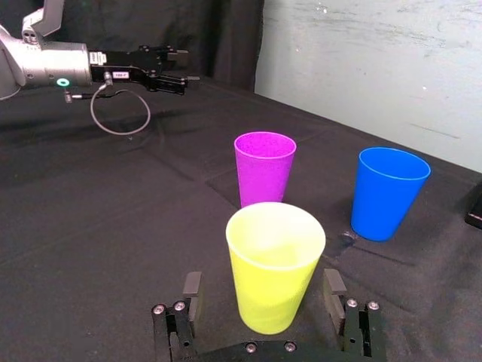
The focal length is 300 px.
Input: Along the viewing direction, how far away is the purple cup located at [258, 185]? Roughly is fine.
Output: 0.30 meters.
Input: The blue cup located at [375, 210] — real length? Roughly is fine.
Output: 0.09 meters.
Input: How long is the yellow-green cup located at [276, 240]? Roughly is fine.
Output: 0.09 meters.
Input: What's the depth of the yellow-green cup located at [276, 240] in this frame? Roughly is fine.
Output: 0.23 meters.
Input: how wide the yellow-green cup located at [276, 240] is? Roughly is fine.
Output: 0.05 meters.
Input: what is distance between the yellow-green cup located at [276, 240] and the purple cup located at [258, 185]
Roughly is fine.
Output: 0.08 meters.
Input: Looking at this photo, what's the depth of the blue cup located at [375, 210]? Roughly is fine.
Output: 0.28 meters.
